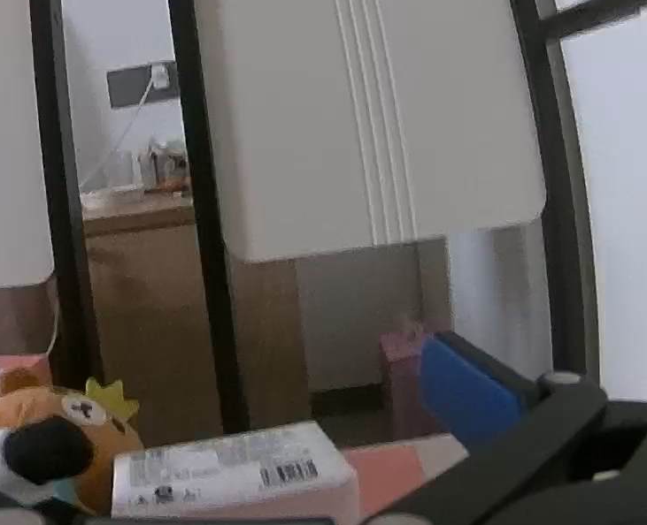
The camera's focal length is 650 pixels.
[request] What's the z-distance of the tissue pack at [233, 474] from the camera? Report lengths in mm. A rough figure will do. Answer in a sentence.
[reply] The camera sees the tissue pack at [233, 474] at a depth of 362 millimeters.
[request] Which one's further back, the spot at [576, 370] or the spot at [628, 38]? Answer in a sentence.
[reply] Comparing the spot at [628, 38] and the spot at [576, 370], the more distant object is the spot at [576, 370].
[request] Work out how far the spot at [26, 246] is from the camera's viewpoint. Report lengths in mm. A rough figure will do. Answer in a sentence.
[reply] Along the camera's viewing axis, the spot at [26, 246] is 573 millimeters out.
